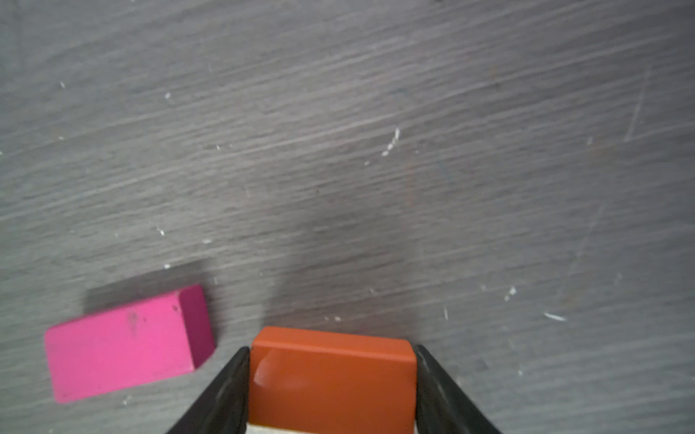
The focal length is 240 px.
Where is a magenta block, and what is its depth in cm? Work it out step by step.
Position in the image: (141, 342)
Edge pixels: (119, 307), (138, 384)
Size in pixels = sqrt((138 - 119)^2 + (384 - 307)^2) = 79 px
Real size: about 2.9 cm
Depth = focal length * real size / size in pixels = 240 * 2.9 / 79 = 8.8 cm
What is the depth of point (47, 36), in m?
0.115
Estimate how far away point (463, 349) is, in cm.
9.5
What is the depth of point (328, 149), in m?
0.102
